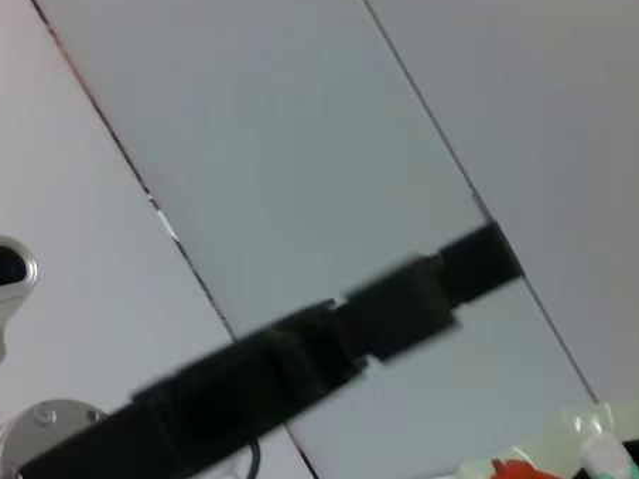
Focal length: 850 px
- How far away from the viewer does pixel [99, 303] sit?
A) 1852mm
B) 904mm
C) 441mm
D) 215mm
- B
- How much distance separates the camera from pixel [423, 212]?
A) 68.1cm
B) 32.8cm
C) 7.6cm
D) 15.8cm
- A
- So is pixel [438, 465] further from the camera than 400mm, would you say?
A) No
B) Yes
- B
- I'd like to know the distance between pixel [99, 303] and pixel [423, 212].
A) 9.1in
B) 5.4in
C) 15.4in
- C
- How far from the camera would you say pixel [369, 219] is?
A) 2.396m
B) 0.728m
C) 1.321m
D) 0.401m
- B
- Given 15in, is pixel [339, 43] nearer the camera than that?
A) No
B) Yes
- A
